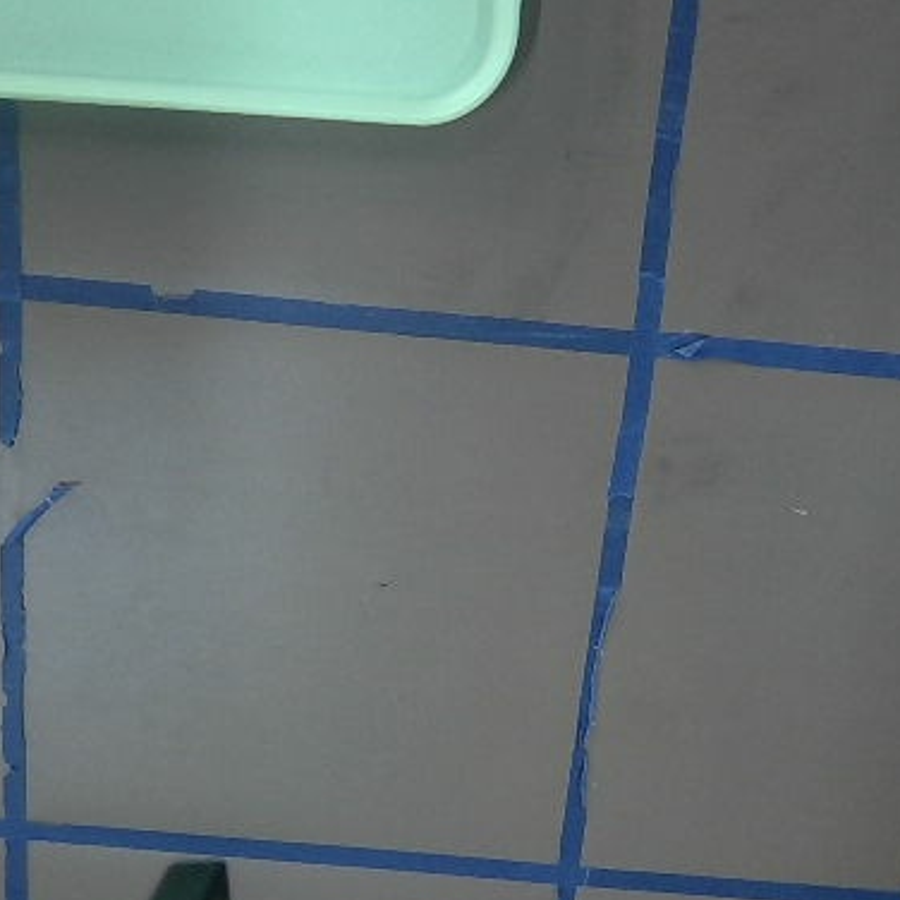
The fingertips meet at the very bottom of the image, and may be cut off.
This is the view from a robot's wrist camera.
Input: Is 20 centimeters more than the distance from the fingertips to the mint-green tray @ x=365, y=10? Yes or no?
Output: no
